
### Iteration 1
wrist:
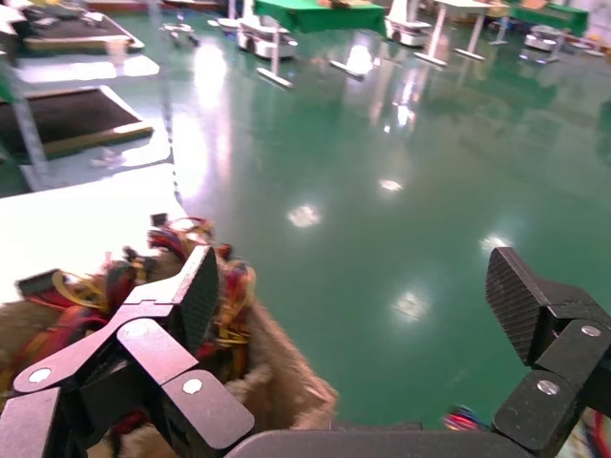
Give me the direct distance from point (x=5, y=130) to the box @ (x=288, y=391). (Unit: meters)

1.68 meters

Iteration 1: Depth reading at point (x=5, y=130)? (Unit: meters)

1.57 meters


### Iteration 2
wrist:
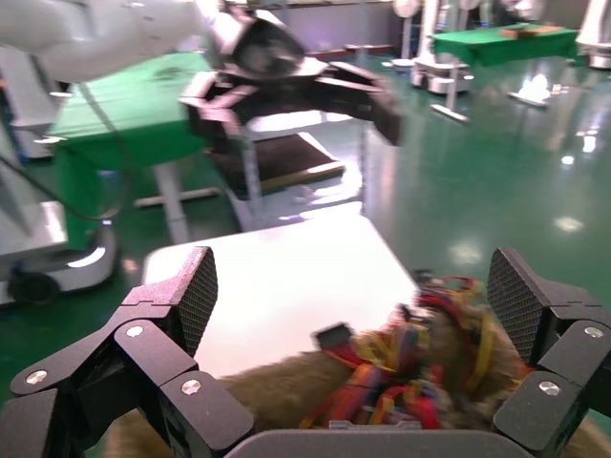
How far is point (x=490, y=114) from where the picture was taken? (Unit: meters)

3.41 meters

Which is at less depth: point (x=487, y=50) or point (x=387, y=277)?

point (x=387, y=277)

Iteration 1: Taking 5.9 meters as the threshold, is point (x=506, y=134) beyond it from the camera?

no

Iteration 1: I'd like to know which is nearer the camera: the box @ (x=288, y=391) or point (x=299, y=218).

the box @ (x=288, y=391)

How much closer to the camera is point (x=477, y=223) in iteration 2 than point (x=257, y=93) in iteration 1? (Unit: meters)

1.17 meters

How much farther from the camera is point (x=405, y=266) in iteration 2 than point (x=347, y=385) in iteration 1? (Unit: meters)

0.50 meters

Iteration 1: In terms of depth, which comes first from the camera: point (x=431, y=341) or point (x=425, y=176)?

point (x=431, y=341)

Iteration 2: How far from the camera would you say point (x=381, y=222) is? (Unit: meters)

2.18 meters

